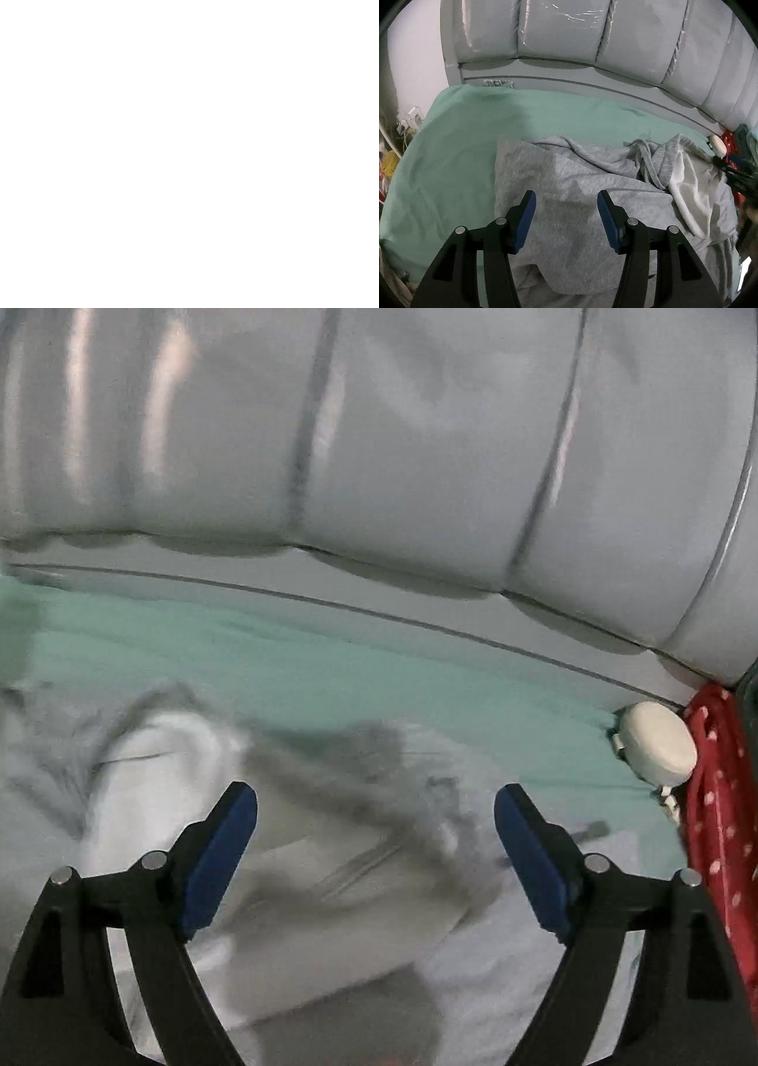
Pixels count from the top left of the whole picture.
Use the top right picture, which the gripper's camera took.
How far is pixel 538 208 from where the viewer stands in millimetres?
169

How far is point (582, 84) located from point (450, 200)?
0.34 metres

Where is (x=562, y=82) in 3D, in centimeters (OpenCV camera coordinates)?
(-1.1, -16.5, 30.9)

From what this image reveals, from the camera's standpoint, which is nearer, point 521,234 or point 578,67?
point 521,234

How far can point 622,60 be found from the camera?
0.785ft

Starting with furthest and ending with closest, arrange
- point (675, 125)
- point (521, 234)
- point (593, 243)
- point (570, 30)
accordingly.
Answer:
point (675, 125)
point (570, 30)
point (593, 243)
point (521, 234)

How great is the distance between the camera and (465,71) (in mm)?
268

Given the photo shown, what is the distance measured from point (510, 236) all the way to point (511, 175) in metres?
0.13

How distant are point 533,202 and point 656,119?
381mm

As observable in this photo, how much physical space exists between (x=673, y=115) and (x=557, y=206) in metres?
0.41

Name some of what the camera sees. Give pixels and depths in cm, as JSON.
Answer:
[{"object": "green bed sheet", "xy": [457, 146], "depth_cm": 19.8}, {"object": "grey hoodie", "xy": [573, 185], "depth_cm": 19.0}, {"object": "padded grey headboard", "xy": [564, 40], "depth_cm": 21.9}]

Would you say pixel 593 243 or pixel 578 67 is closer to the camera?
pixel 593 243

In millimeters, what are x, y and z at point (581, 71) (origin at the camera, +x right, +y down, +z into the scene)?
(32, -180, 283)

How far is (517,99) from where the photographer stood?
0.953ft

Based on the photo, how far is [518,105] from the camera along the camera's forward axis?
0.28 metres

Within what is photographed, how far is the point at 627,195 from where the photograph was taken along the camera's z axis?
17.8cm

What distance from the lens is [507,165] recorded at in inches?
7.50

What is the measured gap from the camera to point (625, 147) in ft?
0.82
